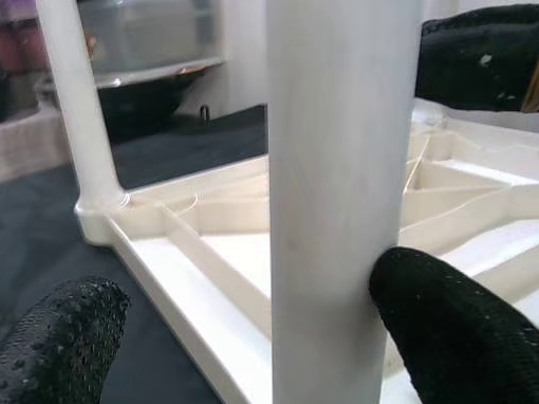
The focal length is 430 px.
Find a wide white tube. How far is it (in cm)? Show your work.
Position in the image: (101, 193)
Edges: (60, 107), (98, 99)
Size in the image = sqrt((98 - 60)^2 + (107 - 99)^2) = 39 px
Physical size ≈ 3.4 cm
Depth = focal length * physical size / size in the image = 430 * 3.4 / 39 = 37.5 cm
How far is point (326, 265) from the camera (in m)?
0.101
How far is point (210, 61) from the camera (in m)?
0.927
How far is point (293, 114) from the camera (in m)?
0.093
